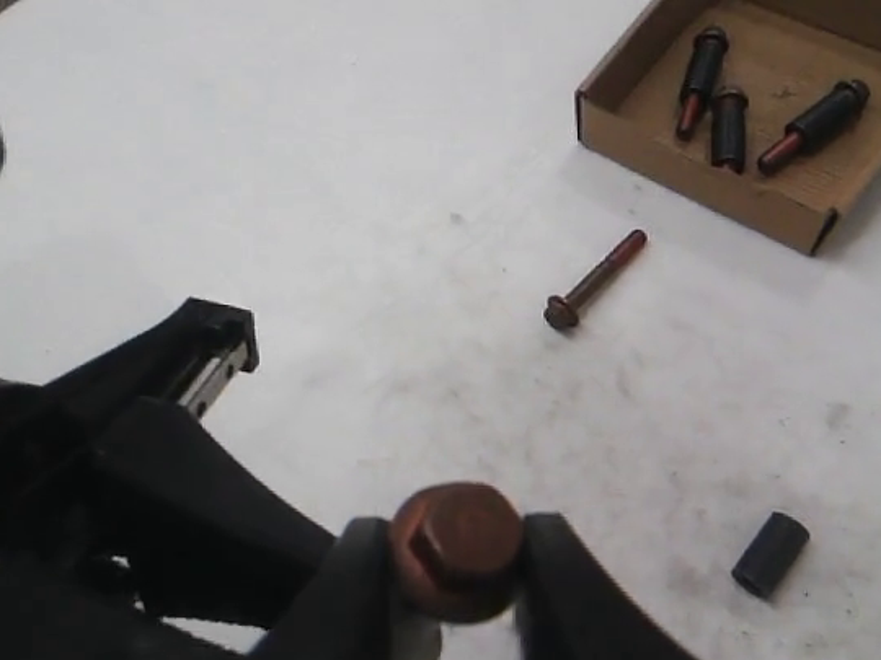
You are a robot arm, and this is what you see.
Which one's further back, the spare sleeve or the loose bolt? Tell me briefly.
I think the loose bolt.
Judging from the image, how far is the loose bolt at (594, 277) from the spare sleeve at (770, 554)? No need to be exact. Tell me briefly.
They're about 6in apart.
